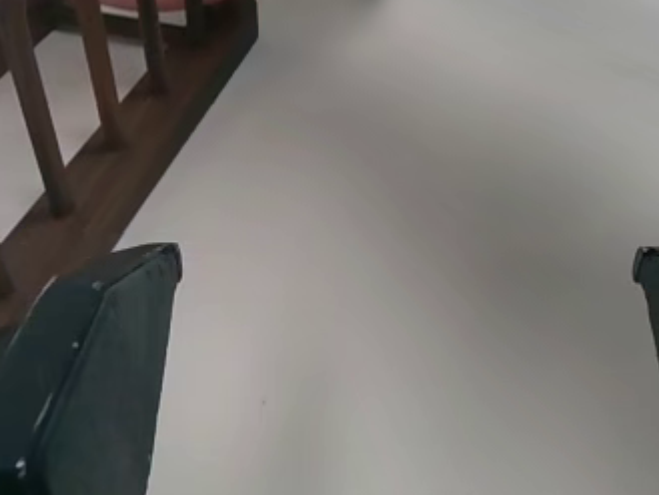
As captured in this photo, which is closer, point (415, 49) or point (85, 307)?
point (85, 307)

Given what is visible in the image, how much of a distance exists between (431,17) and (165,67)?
5.51 inches

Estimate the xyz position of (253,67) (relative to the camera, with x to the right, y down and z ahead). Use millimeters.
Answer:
(-32, -77, 334)

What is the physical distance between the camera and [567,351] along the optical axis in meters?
0.23

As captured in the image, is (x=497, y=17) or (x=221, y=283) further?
(x=497, y=17)

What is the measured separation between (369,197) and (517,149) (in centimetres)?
6.4

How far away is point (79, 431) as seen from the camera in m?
0.07

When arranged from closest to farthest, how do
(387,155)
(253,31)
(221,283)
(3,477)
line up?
(3,477) → (221,283) → (387,155) → (253,31)

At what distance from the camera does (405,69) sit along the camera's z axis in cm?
33.4

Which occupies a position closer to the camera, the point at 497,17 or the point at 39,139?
the point at 39,139

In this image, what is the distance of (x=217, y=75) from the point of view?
12.19 inches

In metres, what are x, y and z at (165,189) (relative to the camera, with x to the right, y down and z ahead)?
(-0.058, -0.021, 0.279)

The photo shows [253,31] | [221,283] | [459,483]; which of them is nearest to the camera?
[459,483]

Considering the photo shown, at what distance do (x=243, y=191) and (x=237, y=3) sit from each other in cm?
10.2

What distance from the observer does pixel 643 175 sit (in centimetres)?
29.1

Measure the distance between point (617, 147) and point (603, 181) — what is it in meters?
0.02

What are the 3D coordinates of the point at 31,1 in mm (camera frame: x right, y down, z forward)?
(-130, -108, 341)

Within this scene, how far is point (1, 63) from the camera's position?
0.32 m

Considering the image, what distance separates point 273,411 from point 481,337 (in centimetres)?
6.5

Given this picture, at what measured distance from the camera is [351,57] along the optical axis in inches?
13.38

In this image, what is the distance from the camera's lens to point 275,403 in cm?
22.0

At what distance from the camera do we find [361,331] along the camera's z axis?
0.24 meters

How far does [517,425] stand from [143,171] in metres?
0.14
